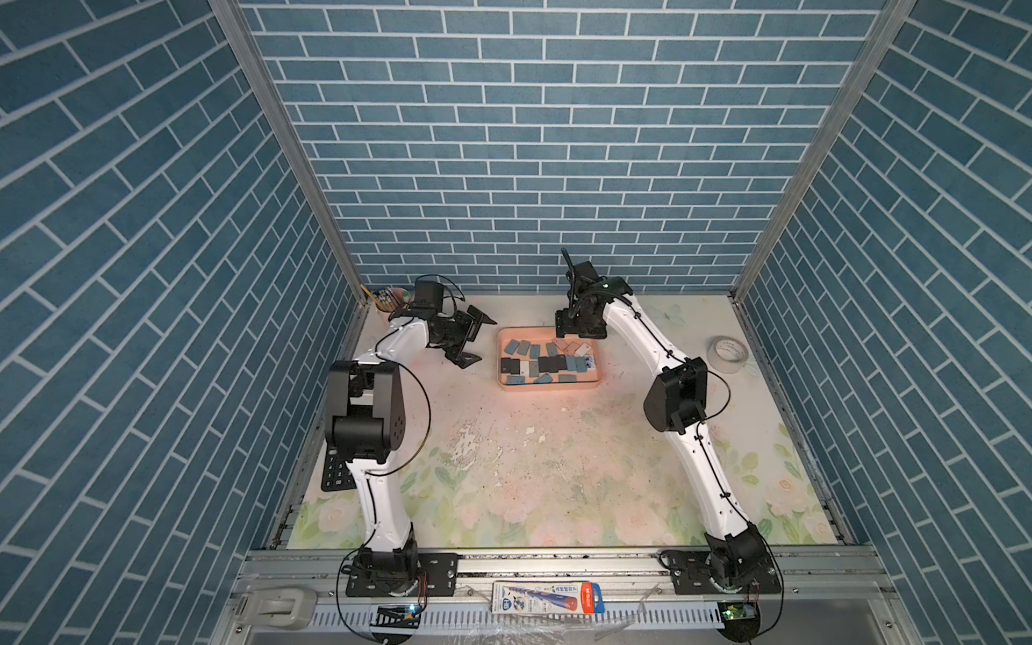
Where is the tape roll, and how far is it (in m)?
(726, 354), 1.100 m
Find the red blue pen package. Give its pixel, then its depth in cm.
(507, 596), 71.9 cm
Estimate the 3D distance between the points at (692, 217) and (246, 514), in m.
1.222
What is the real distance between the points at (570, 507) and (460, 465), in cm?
26.1
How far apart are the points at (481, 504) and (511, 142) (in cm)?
80.6
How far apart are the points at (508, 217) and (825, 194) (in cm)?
75.7
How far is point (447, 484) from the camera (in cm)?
86.9
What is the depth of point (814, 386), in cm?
94.4
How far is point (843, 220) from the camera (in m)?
0.863
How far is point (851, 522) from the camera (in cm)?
84.7
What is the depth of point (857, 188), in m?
0.819
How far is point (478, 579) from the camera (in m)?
0.761
